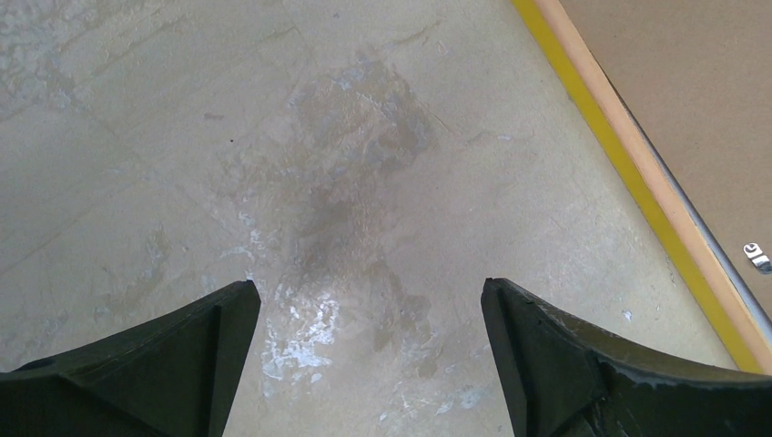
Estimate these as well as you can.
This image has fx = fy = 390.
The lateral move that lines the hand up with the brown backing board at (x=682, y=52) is 0.209 m to the right.
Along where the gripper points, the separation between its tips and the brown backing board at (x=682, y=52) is 0.185 m.
